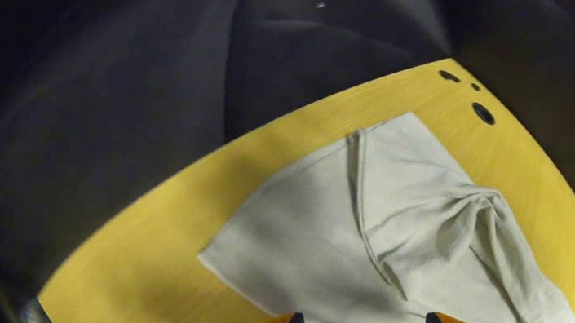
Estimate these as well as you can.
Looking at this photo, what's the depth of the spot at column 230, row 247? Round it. 0.17 m
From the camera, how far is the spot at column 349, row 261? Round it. 0.17 m
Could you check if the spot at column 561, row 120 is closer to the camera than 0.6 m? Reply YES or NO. YES
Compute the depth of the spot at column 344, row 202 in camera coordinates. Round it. 0.20 m
